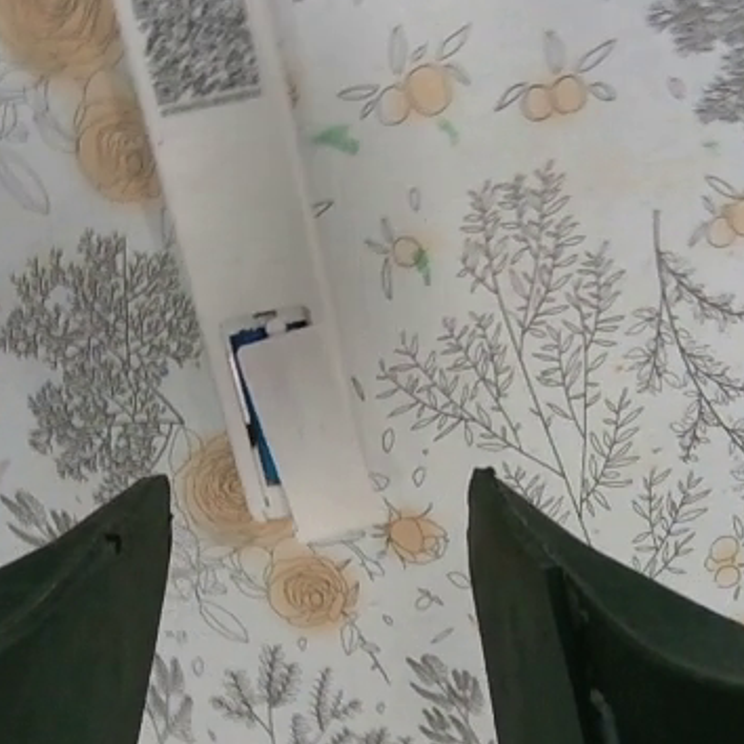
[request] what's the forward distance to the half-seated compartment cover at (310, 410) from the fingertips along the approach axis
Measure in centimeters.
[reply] Roughly 6 centimeters.
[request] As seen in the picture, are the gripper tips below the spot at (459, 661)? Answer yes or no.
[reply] No.
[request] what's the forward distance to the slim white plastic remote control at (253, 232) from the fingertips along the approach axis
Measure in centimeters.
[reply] Roughly 8 centimeters.
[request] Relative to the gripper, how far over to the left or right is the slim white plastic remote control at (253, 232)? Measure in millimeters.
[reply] Left: 17 millimeters.
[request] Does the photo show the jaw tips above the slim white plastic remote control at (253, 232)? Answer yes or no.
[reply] No.
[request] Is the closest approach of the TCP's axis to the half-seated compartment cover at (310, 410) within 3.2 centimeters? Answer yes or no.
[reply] No.
